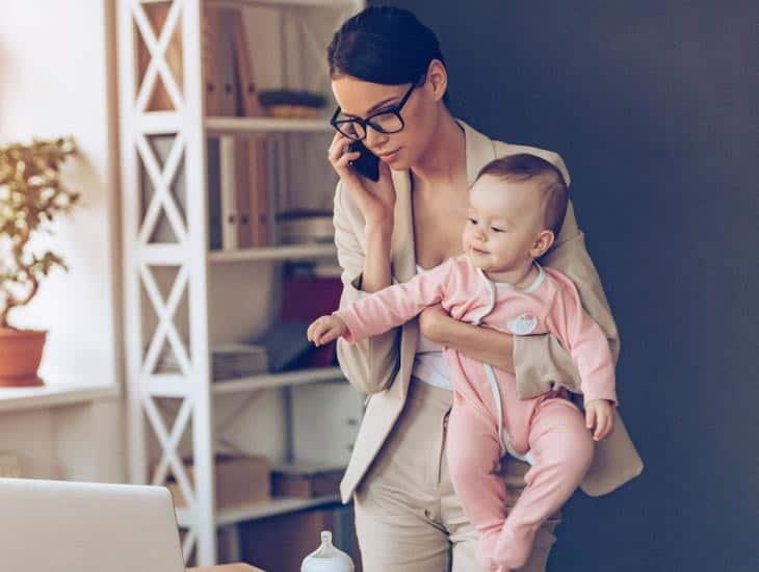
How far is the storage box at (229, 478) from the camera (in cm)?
427.7
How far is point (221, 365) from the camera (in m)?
4.20
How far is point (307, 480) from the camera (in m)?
4.37
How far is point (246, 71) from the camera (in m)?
4.23
